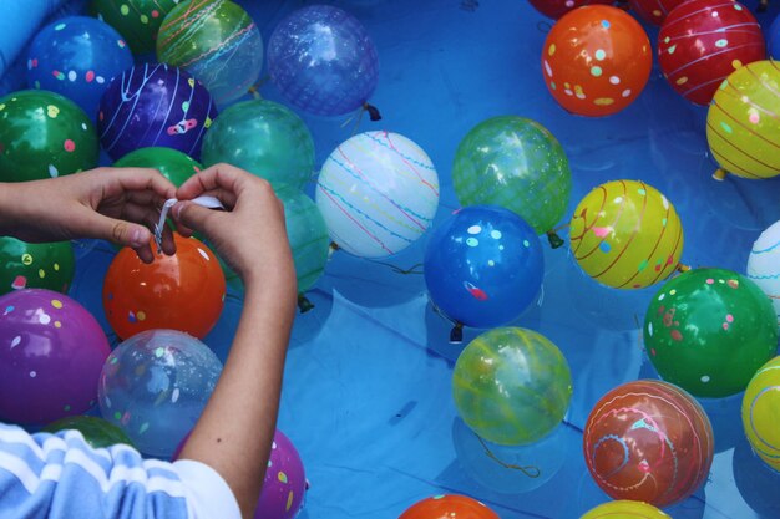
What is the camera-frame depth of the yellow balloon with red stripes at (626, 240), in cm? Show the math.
Opposite edges: (569, 235), (684, 235)
True size across the view ≈ 29.8 cm
Size in the image = 684 - 569 = 115 px
Focal length ≈ 940 px
Distance from the camera = focal length · true size / size in the image = 940 · 29.8 / 115 = 243.6 cm
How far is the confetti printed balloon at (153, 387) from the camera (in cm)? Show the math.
Opposite edges: (200, 340), (140, 452)
True size across the view ≈ 28.1 cm
Size in the image = √((200 - 140)² + (452 - 340)²) = 127 px
Distance from the camera = focal length · true size / size in the image = 940 · 28.1 / 127 = 208.0 cm
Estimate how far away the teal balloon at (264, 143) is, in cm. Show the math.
Opposite edges: (201, 144), (314, 144)
True size across the view ≈ 31.0 cm
Size in the image = 314 - 201 = 113 px
Distance from the camera = focal length · true size / size in the image = 940 · 31.0 / 113 = 257.9 cm
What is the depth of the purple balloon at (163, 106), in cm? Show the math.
Opposite edges: (98, 112), (215, 112)
True size across the view ≈ 32.7 cm
Size in the image = 215 - 98 = 117 px
Distance from the camera = focal length · true size / size in the image = 940 · 32.7 / 117 = 262.7 cm
